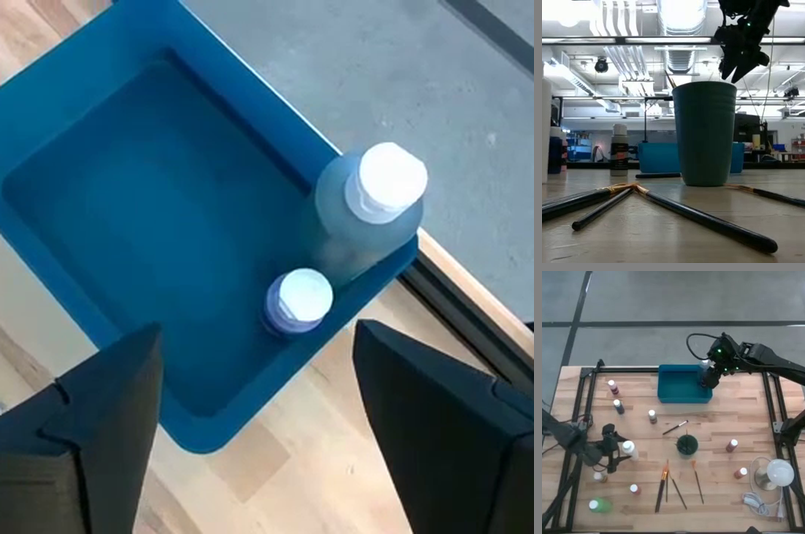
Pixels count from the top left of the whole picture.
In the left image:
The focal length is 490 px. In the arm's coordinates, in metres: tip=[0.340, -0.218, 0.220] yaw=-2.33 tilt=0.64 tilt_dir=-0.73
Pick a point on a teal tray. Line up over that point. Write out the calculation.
Teal tray: pixel (124, 223)
Going straight down, the gripper lands at: (246, 383)
Gap right in the image ≈ -0.089 m
Gap up in the image ≈ 0.113 m
Image right, in the arm's axes = (cos(yaw), sin(yaw)) = (cos(-2.33), sin(-2.33)) = (-0.688, -0.725)
Image up, in the arm's axes = (-sin(yaw), cos(yaw)) = (0.725, -0.688)
Move = gap right × image right + gap up × image up = -0.089 × (-0.688, -0.725) + 0.113 × (0.725, -0.688) = (0.143, -0.013) m
New position = tip + move = (0.340, -0.218) + (0.143, -0.013) = (0.483, -0.231) m
Length of the move = √(0.143² + (-0.013)²) = 0.144 m
Lined up before moving (within 0.02 m)? 0.144 ≥ 0.02, so no
